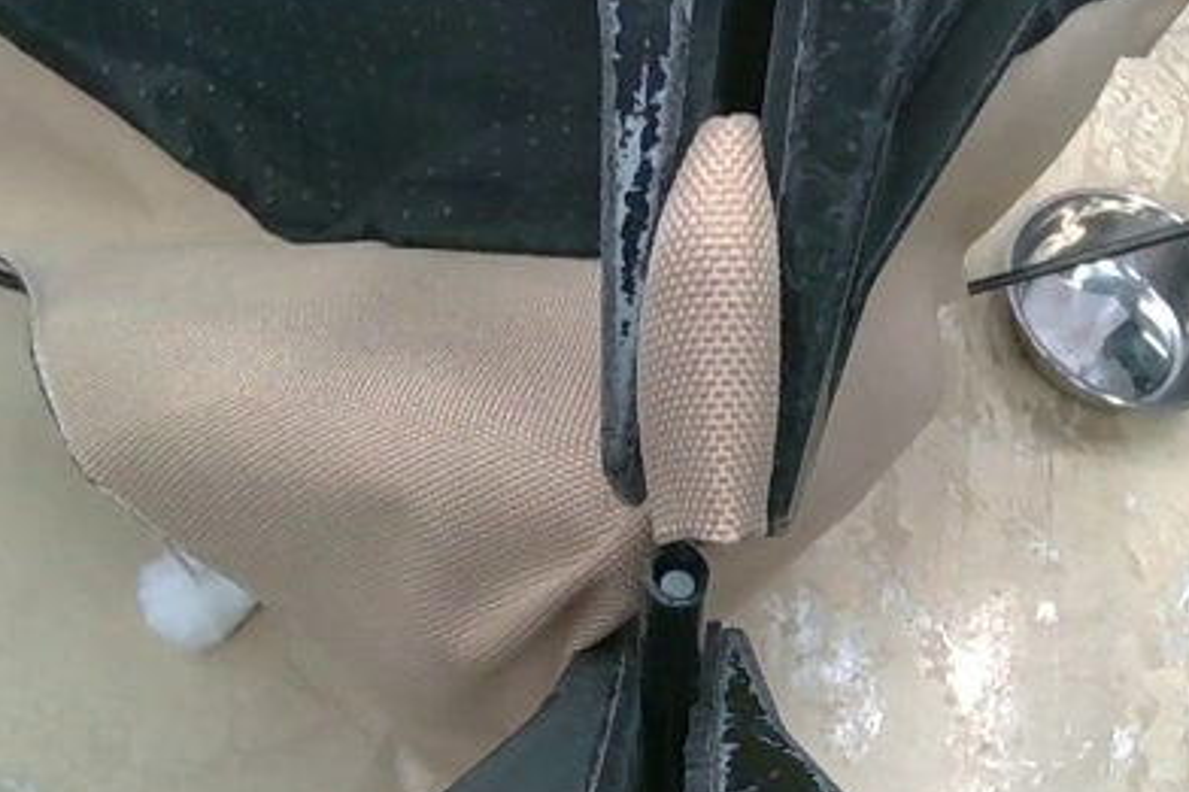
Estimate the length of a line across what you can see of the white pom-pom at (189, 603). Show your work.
Physical span ~ 4.3 cm
Opposite edges: (139, 571), (233, 633)
Span in pixels = sqrt((233 - 139)**2 + (633 - 571)**2) = 113 px
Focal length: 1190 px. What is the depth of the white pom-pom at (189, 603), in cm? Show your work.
Depth = focal length * physical span / span in pixels = 1190 * 4.3 / 113 = 45.3 cm
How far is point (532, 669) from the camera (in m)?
0.137
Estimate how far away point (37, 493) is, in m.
0.445
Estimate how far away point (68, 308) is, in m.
0.154
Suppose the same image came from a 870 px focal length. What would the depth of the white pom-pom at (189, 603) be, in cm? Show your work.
Depth = focal length * physical span / span in pixels = 870 * 4.3 / 113 = 33.1 cm
